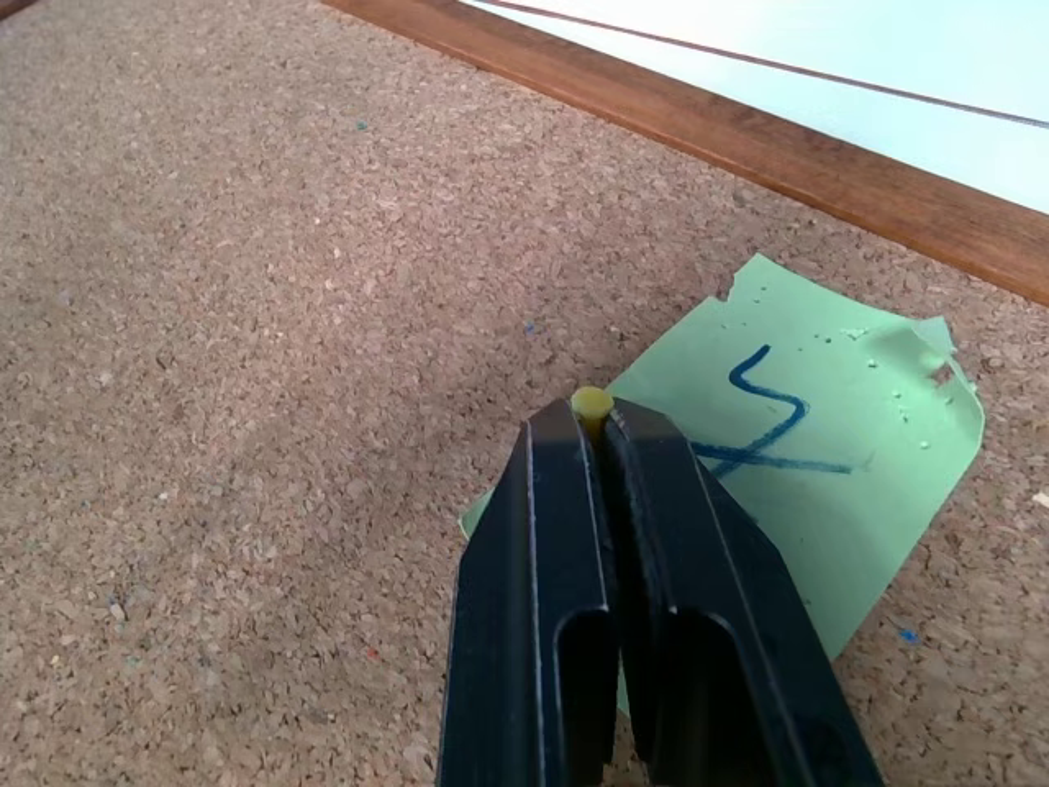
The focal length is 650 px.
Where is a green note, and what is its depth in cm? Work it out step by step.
Position in the image: (876, 402)
Endpoints: (729, 299), (923, 532)
Span in the image = √((923 − 729)² + (532 − 299)²) = 303 px
Physical span ≈ 4.9 cm
Distance = focal length × physical span / span in the image = 650 × 4.9 / 303 = 10.5 cm
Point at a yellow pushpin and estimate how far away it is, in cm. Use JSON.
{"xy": [592, 402], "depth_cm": 10.2}
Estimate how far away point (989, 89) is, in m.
0.147
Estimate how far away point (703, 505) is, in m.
0.073
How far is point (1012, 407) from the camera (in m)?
0.100
